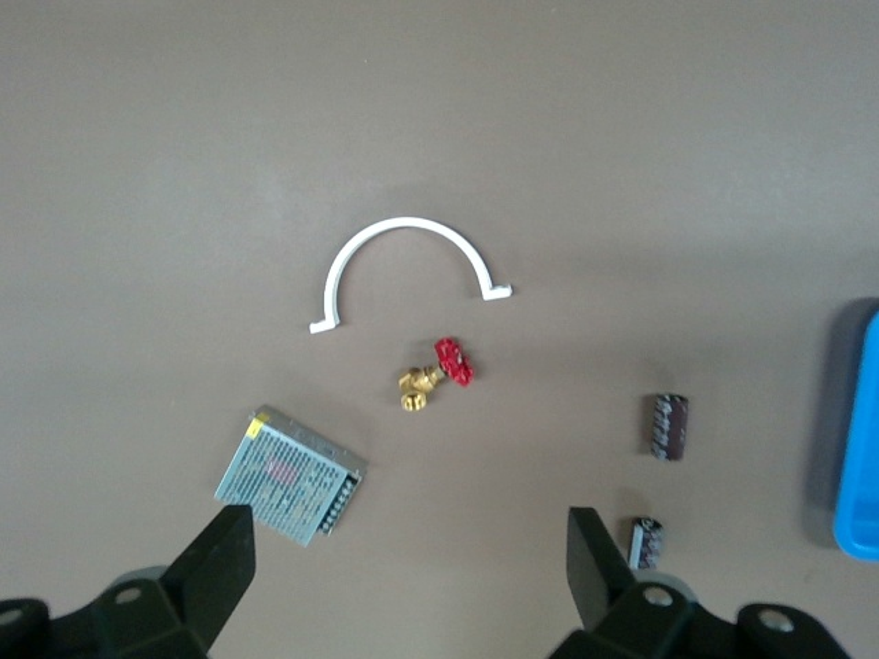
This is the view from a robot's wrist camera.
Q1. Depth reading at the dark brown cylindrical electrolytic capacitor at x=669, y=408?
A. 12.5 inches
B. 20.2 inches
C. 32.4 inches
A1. B

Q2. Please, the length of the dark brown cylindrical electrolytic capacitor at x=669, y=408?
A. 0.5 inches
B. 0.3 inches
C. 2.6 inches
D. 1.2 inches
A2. C

